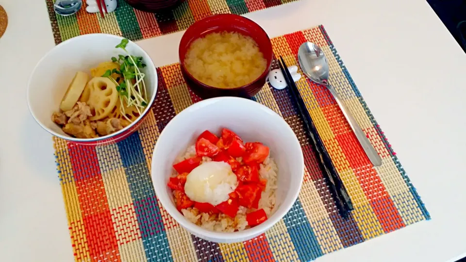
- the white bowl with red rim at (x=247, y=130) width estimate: 15.0 centimetres.
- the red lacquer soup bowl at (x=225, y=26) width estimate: 10.3 centimetres.
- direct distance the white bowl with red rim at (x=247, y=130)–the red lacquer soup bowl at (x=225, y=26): 12.4 centimetres.
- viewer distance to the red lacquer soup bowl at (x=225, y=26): 54.2 centimetres.
